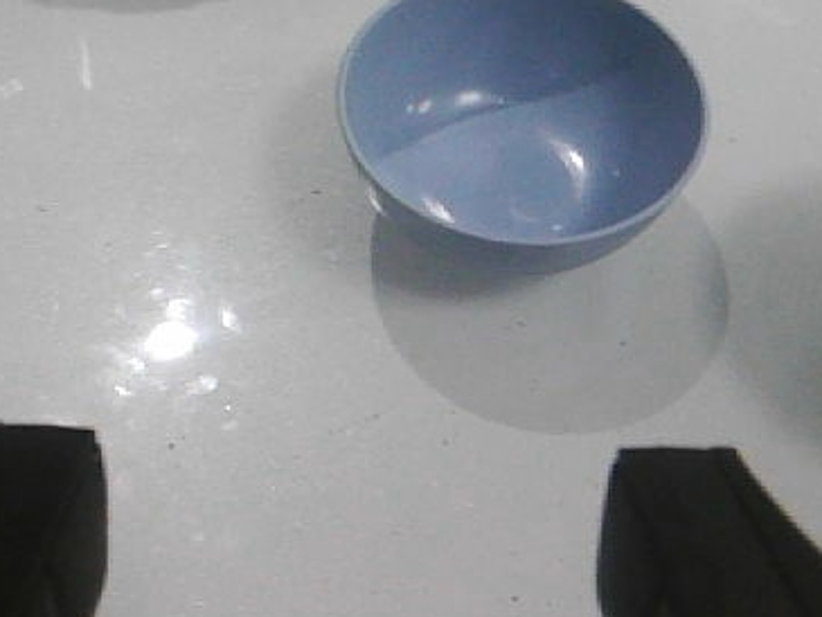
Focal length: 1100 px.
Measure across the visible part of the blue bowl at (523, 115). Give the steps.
True span ≈ 13.3 cm
Opposite edges: (340, 73), (696, 162)
Span in pixels = √((696 − 340)² + (162 − 73)²) = 367 px
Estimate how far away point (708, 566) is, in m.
0.092
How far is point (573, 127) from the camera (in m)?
0.456
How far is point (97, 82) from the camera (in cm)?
47.9
